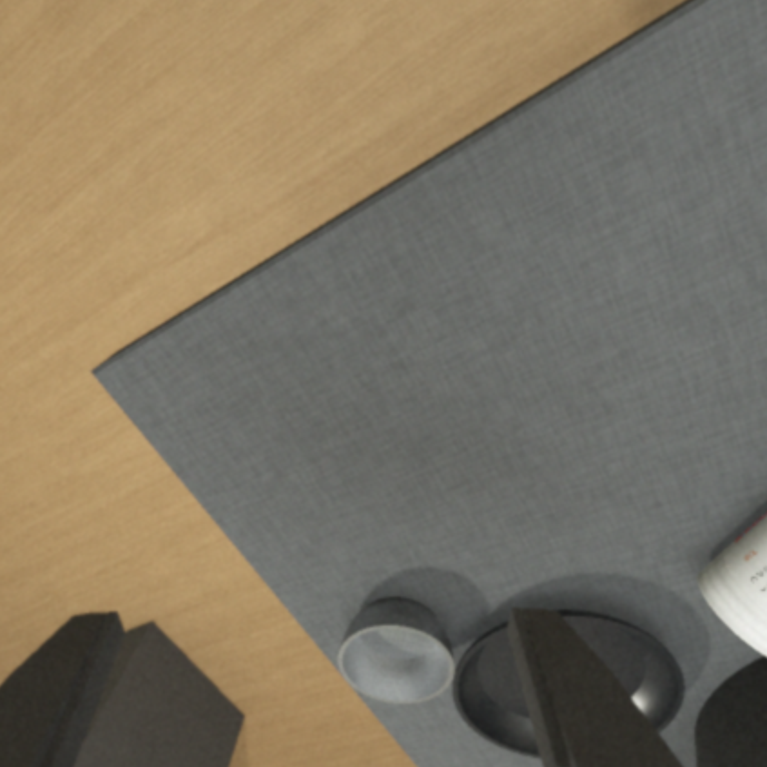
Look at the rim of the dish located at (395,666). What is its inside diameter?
55 mm
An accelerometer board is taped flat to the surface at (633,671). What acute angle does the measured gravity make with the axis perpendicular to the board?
0°
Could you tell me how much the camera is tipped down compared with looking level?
65°
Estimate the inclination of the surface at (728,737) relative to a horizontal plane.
76°
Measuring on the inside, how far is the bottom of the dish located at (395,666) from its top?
23 mm
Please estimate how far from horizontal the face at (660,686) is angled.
47°
